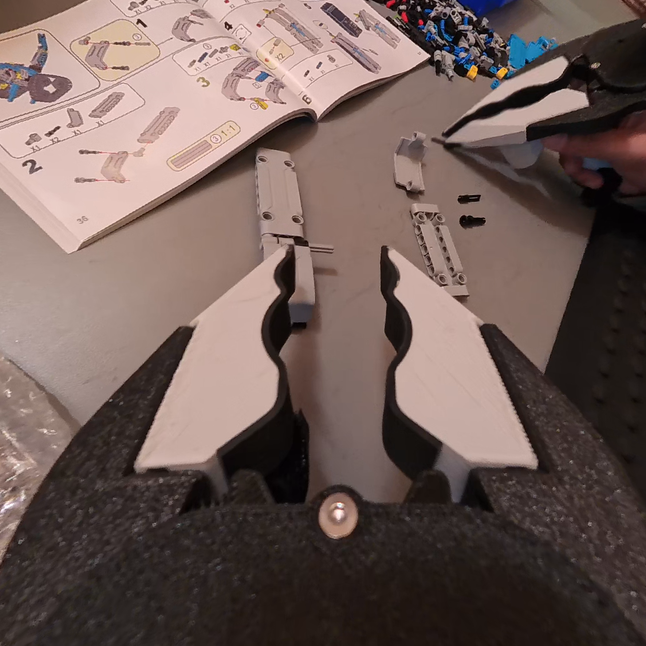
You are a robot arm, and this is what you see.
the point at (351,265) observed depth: 215 millimetres
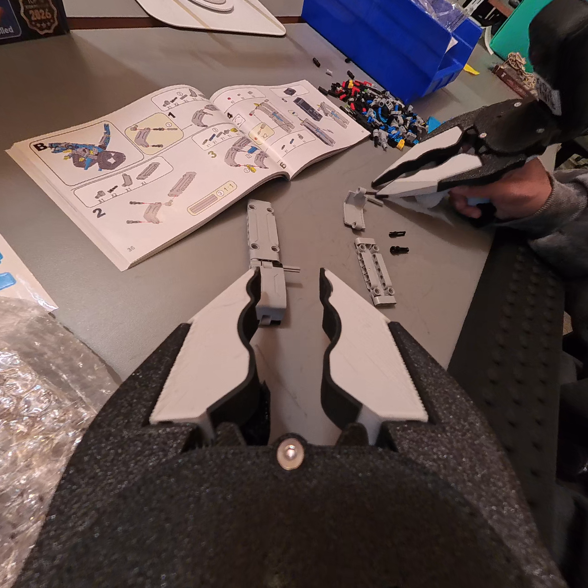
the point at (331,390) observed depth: 72 millimetres
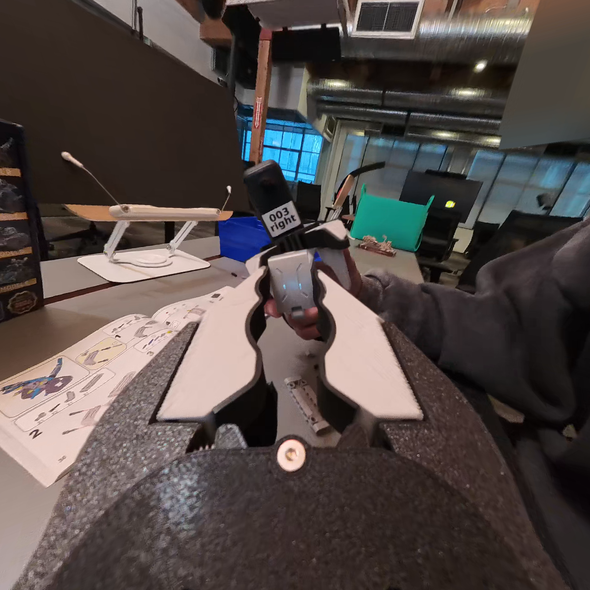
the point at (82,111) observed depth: 363 millimetres
